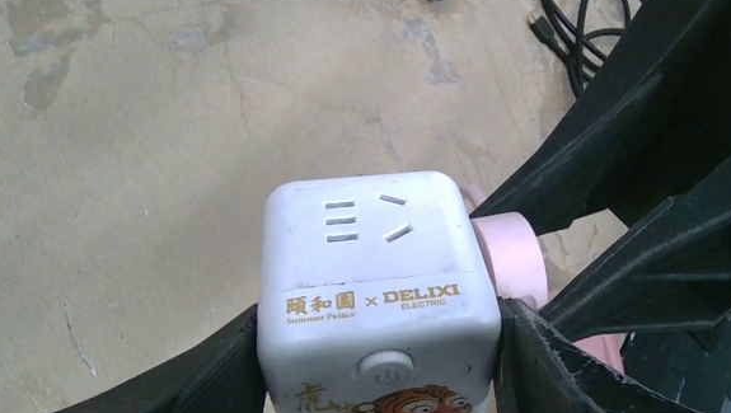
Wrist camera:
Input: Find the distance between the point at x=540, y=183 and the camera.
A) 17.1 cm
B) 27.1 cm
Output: A
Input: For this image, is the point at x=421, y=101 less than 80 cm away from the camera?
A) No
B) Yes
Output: B
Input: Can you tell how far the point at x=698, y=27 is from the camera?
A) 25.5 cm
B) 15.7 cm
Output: B
